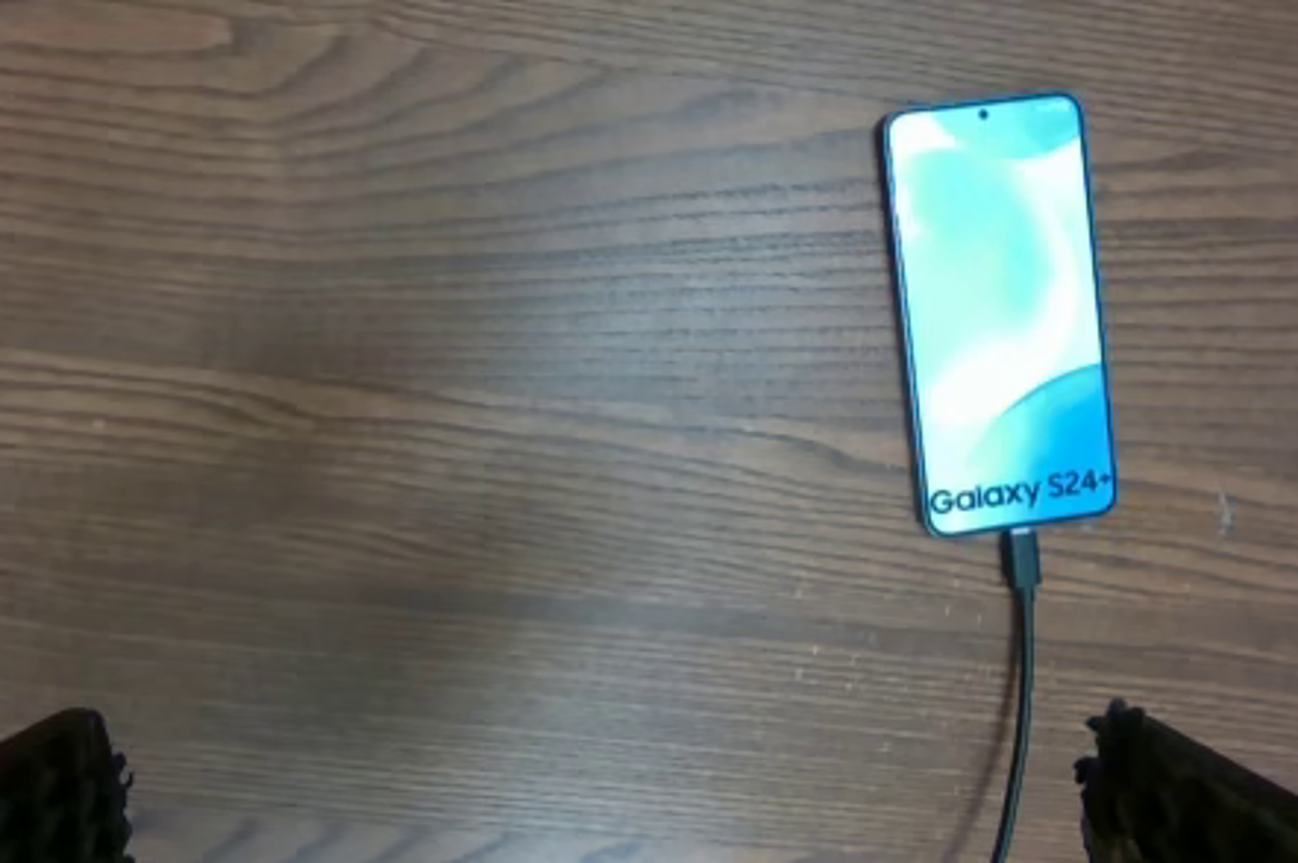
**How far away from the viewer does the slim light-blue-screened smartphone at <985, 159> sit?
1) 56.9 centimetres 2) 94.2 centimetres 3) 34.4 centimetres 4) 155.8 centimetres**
3

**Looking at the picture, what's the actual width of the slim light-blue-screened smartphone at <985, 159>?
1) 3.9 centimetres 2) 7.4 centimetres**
2

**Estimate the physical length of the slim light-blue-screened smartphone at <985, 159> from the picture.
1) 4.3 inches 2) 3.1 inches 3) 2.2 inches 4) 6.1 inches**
4

